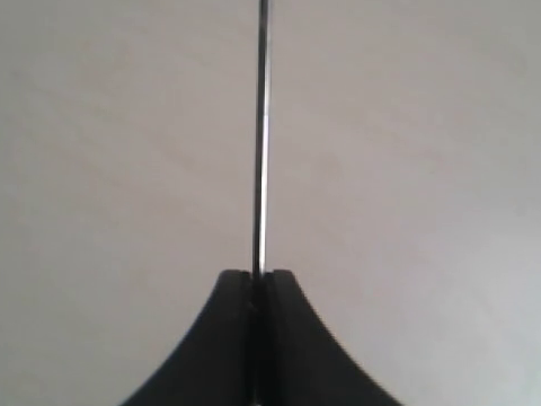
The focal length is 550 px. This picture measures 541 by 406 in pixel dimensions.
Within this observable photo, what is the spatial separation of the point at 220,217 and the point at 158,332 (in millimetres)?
73

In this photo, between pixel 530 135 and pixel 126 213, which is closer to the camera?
pixel 126 213

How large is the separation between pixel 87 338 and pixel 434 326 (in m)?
0.217

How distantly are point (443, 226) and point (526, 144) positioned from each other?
8.8cm

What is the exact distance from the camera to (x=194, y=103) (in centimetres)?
32.2

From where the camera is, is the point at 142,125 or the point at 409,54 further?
the point at 409,54

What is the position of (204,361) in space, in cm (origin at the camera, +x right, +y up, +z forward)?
(-1.0, -2.3, 8.2)

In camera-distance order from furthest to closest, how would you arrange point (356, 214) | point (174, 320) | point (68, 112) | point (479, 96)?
1. point (479, 96)
2. point (356, 214)
3. point (174, 320)
4. point (68, 112)

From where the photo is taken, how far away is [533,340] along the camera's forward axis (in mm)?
399

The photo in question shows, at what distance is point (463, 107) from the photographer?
1.243ft

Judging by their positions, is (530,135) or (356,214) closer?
(356,214)

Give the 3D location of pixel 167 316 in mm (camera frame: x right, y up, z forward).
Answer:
(-59, -64, 321)

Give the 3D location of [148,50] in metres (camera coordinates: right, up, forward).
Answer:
(-0.071, 0.088, 0.313)

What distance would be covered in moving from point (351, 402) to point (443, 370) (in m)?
0.331

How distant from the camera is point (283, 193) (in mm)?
341

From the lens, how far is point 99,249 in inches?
12.16

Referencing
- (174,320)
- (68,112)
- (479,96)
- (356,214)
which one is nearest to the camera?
(68,112)

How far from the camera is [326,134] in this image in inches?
13.71

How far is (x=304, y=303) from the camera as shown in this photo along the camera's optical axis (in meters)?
0.102

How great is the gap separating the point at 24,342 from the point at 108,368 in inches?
1.84

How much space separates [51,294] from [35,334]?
0.070 feet

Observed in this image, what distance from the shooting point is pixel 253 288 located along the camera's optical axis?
10.8cm

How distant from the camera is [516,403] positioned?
1.296 ft
